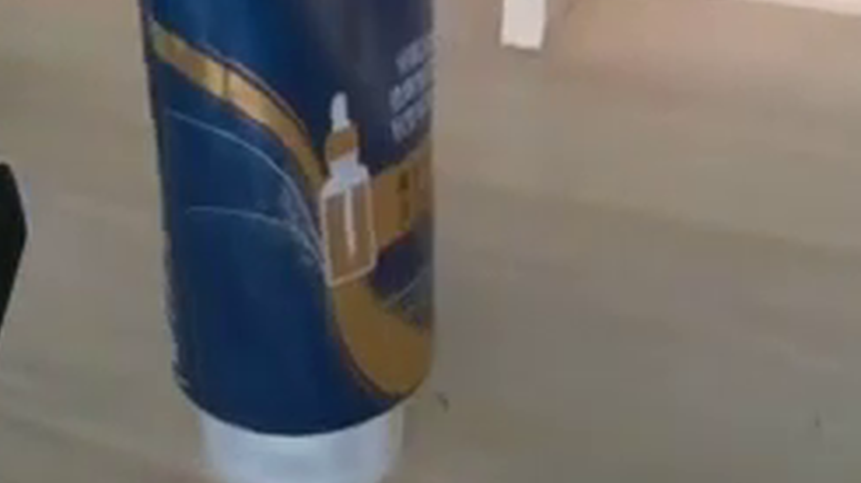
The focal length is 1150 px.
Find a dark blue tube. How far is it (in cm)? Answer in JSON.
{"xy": [292, 33], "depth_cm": 18.7}
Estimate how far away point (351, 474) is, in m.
0.25
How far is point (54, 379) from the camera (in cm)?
29.8
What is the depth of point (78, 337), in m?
0.31
